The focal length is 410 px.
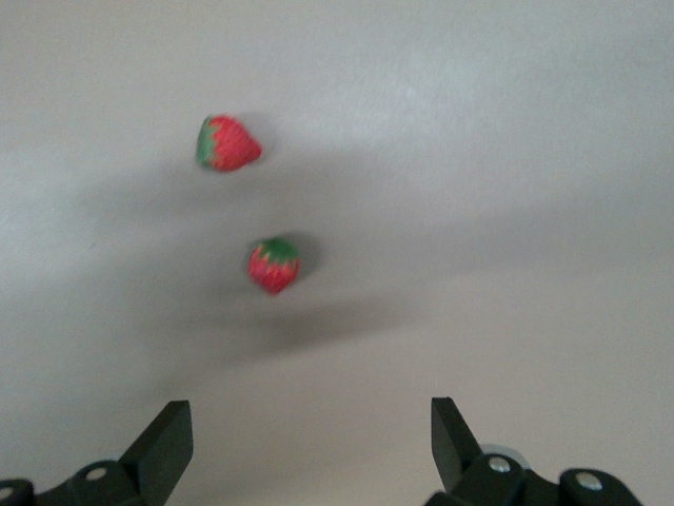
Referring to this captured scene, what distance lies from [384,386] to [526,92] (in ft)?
0.740

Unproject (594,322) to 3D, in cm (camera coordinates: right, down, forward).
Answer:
(19.0, 5.0, 30.1)

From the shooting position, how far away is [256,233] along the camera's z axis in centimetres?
27.5

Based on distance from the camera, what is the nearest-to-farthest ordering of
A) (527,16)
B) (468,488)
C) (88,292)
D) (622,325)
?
(468,488) → (527,16) → (88,292) → (622,325)

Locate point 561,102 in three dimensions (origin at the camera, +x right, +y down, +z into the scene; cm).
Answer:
(14.2, -9.7, 25.8)

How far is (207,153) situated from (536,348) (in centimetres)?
26.9

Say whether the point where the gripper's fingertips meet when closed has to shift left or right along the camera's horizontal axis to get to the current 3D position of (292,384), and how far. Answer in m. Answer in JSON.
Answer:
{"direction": "left", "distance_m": 0.025}

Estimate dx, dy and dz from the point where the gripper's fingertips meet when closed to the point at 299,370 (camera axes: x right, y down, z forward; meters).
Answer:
(-0.019, 0.027, 0.140)

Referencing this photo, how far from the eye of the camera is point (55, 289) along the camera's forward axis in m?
0.281

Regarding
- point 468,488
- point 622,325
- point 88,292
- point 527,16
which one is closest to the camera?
point 468,488

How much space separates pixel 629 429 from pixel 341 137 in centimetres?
32.6

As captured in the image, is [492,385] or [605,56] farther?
[492,385]

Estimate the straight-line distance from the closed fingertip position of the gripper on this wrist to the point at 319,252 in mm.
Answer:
132

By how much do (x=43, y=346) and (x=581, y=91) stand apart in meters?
0.407

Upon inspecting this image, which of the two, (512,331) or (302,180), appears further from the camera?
(512,331)

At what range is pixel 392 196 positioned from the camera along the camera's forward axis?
0.890ft

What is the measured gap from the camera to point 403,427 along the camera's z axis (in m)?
0.319

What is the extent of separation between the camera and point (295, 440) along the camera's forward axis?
31.9cm

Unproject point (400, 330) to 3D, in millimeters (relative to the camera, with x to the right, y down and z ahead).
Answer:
(44, 55, 298)

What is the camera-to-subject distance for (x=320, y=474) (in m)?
0.329

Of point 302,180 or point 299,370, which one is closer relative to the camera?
point 302,180

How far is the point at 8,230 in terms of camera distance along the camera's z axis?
0.883 feet

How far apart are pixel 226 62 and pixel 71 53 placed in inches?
3.65

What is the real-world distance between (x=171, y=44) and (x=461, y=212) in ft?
0.691

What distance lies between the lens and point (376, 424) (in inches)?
12.52

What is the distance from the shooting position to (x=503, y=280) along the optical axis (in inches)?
11.43

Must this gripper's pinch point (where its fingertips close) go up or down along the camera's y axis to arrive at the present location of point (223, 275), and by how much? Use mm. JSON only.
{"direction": "up", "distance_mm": 45}
